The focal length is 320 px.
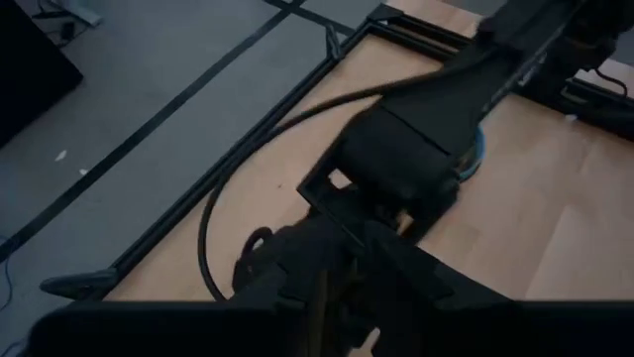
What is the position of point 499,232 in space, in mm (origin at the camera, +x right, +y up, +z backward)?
(273, -77, -483)

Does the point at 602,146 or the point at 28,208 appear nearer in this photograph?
the point at 602,146

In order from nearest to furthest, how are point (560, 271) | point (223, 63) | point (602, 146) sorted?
point (560, 271) → point (602, 146) → point (223, 63)

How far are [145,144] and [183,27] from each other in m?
0.858

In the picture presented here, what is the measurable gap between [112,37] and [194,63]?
0.594 meters

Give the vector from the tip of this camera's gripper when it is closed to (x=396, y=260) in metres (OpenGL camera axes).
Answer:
(0.008, 0.000, 0.033)

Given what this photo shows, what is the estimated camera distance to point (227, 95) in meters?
1.585

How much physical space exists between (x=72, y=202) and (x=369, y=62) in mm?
1347

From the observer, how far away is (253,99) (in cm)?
156.6

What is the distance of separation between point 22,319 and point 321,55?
1.667 m

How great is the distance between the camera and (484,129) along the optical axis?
57.7 centimetres

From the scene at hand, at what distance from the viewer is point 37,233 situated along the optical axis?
4.139 feet

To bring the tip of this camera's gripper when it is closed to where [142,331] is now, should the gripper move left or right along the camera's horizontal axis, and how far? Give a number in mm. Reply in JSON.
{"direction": "left", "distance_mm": 30}

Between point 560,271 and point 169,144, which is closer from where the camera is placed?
point 560,271

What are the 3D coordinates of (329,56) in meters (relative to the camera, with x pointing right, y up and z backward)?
(0.020, 0.260, -0.663)

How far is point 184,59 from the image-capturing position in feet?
5.708

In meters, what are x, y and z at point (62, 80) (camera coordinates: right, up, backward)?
(-1.271, 0.500, -1.570)

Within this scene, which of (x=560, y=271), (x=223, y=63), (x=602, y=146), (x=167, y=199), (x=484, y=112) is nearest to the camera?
(x=484, y=112)

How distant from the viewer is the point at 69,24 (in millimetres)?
1848

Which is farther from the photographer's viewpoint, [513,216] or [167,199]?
[167,199]

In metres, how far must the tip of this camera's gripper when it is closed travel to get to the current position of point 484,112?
0.148

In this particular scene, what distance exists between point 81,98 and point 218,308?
2.026 m

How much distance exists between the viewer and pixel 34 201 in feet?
4.361

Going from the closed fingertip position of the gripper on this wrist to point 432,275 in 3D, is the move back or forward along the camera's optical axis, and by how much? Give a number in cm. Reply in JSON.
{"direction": "back", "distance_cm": 4.1}

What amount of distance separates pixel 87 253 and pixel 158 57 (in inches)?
43.47

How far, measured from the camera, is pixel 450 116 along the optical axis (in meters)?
0.197

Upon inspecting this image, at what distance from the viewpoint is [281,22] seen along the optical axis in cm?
186.8
